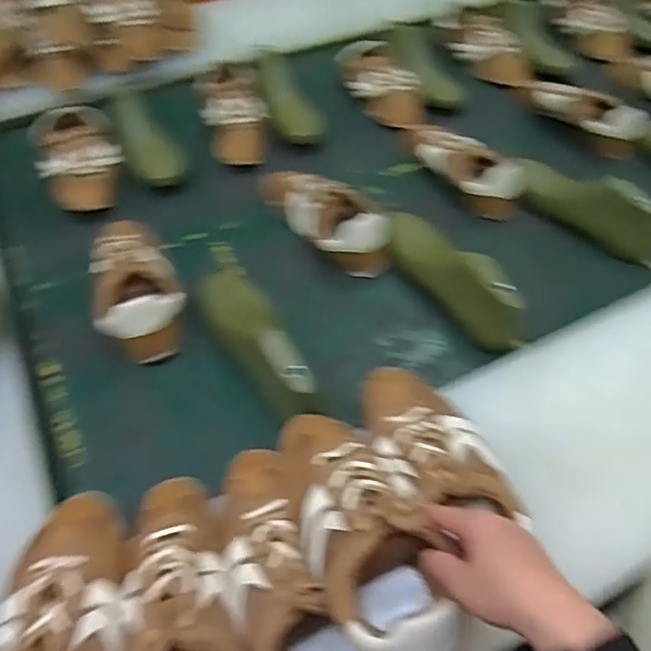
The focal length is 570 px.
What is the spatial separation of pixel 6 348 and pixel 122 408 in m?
0.16

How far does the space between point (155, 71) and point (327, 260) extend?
1.933 feet

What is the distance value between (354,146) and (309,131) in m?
0.09

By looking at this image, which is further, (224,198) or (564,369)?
(224,198)

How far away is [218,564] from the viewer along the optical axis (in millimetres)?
485

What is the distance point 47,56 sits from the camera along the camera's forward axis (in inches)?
41.77

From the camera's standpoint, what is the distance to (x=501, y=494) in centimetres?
51.1

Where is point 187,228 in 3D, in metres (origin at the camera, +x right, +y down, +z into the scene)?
(-0.217, -0.153, 0.902)

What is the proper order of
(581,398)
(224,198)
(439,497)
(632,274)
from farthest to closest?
(224,198)
(632,274)
(581,398)
(439,497)

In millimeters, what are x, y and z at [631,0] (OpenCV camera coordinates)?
(697, -741, 1308)

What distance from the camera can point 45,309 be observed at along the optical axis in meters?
0.77

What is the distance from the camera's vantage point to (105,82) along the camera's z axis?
1070 mm

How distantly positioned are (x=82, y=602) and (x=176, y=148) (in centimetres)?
73.2

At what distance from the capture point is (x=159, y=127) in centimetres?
98.0

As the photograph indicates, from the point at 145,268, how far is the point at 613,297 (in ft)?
2.01

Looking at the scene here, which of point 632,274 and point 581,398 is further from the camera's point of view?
point 632,274

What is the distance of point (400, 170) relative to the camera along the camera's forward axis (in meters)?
0.95

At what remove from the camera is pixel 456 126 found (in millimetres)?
1020

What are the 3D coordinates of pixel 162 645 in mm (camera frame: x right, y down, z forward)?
(-119, 234, 419)

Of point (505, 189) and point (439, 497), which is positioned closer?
point (439, 497)

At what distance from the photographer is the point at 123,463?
67.3 cm

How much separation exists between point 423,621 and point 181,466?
413 millimetres

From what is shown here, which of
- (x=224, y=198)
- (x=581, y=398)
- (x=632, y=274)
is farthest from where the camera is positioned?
(x=224, y=198)
